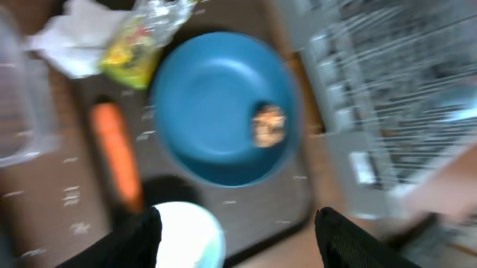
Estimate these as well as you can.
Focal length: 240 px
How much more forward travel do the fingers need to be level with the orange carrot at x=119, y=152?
about 0.171 m
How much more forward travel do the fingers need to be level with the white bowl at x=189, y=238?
about 0.153 m
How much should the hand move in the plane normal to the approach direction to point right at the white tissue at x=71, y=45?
left: 0.188 m, up: 0.044 m
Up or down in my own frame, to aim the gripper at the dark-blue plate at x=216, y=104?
down
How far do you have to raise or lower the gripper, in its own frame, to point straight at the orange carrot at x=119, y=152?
down: 0.070 m
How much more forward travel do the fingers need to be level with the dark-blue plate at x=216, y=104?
about 0.263 m
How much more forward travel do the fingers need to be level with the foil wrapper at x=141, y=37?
about 0.256 m
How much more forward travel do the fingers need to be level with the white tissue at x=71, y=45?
about 0.212 m
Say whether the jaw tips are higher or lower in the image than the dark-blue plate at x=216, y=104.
lower
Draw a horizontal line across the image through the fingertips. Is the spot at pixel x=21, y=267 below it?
yes
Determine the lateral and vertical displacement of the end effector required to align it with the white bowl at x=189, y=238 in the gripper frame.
left: 0.066 m, down: 0.190 m
